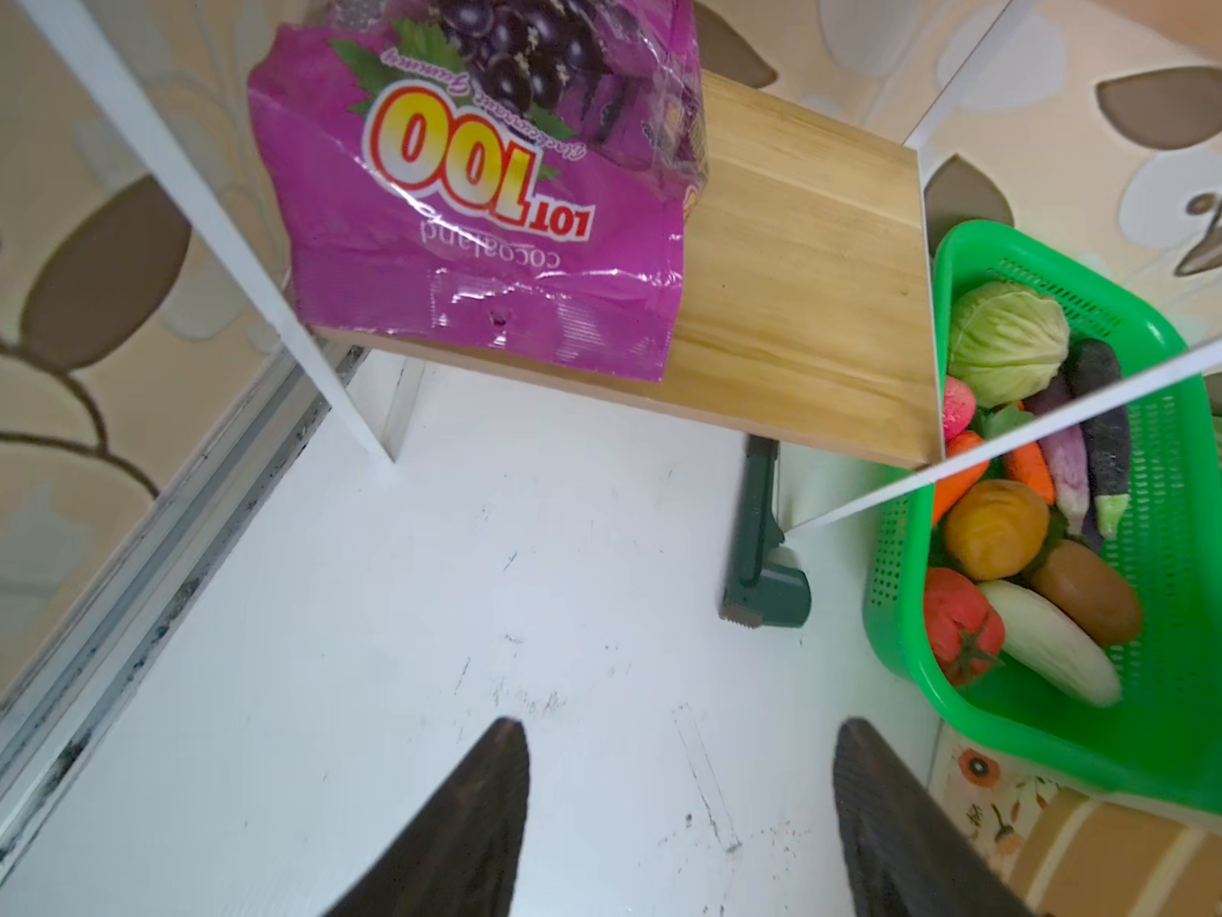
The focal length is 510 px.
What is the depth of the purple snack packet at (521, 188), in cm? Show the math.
Physical size ≈ 13.6 cm
Edges: (275, 188), (701, 188)
Apparent size = 701 - 275 = 426 px
Depth = focal length * physical size / apparent size = 510 * 13.6 / 426 = 16.3 cm
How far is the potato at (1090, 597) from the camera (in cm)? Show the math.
Physical size ≈ 4.7 cm
Edges: (1072, 619), (1114, 570)
Apparent size = sqrt((1114 - 1072)^2 + (619 - 570)^2) = 65 px
Depth = focal length * physical size / apparent size = 510 * 4.7 / 65 = 36.9 cm
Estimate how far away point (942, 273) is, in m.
0.390
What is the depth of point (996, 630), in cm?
34.3
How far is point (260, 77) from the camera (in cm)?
13.9
